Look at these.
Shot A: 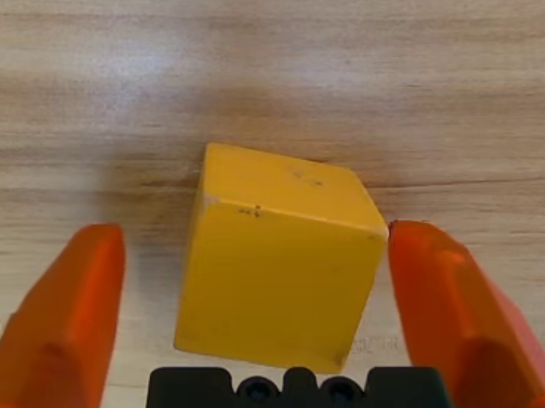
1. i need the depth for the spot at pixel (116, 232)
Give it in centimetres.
It's 13.3 centimeters away.
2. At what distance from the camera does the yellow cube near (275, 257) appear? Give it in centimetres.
It's 12.1 centimeters away.
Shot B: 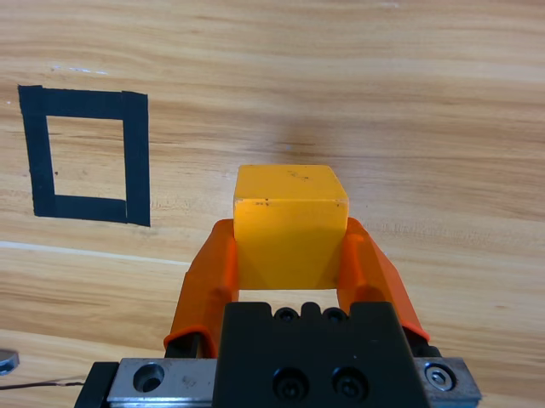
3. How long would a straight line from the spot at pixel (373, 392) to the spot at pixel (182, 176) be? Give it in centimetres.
~22.1 centimeters
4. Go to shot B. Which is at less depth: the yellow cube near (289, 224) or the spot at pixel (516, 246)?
The yellow cube near (289, 224) is closest.
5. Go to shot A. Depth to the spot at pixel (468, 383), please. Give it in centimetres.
11.0 centimeters from the camera.
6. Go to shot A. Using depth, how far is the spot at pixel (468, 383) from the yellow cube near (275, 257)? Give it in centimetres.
That's roughly 4.4 centimeters.
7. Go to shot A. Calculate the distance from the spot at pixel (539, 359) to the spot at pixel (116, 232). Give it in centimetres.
Estimated: 9.1 centimeters.
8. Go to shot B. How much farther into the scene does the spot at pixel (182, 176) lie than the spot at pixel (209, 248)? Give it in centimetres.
The spot at pixel (182, 176) sits 13.7 centimeters further back.
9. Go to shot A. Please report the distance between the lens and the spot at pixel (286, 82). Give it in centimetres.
Maybe 14.8 centimeters.
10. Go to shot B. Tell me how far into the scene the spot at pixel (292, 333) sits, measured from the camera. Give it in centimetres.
7.4 centimeters from the camera.
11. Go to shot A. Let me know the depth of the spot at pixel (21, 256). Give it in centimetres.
Depth: 15.9 centimeters.
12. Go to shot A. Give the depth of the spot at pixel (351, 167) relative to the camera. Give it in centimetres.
The depth is 15.8 centimeters.
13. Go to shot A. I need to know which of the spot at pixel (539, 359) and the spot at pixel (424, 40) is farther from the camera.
The spot at pixel (424, 40), I'd say.
